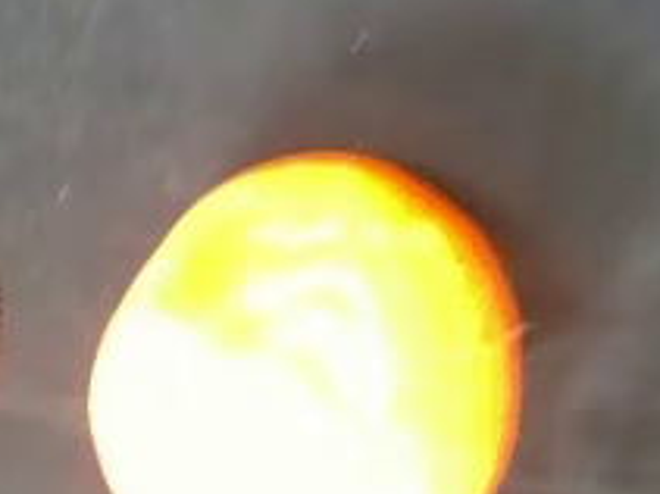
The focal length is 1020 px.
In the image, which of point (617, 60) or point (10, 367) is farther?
point (10, 367)

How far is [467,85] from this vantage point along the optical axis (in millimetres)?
185

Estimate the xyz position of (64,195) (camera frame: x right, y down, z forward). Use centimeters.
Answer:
(-5.6, -1.1, 21.2)

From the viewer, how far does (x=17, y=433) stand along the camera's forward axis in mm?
253

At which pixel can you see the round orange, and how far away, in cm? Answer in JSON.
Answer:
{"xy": [304, 379], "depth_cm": 15.3}

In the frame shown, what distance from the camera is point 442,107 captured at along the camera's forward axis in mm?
188

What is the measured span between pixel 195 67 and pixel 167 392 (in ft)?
0.22

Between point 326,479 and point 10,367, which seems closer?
point 326,479

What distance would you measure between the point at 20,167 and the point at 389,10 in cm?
8.4

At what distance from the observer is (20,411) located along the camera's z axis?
0.816 ft

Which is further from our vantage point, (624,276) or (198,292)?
(624,276)

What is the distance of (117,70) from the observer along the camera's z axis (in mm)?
195

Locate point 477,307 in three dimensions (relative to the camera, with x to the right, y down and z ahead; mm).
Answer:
(23, 10, 163)

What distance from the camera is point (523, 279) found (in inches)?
8.03

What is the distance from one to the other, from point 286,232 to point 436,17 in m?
0.05

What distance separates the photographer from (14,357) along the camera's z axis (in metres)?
0.24

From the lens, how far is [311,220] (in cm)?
16.3

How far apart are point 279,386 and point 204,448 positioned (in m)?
0.02
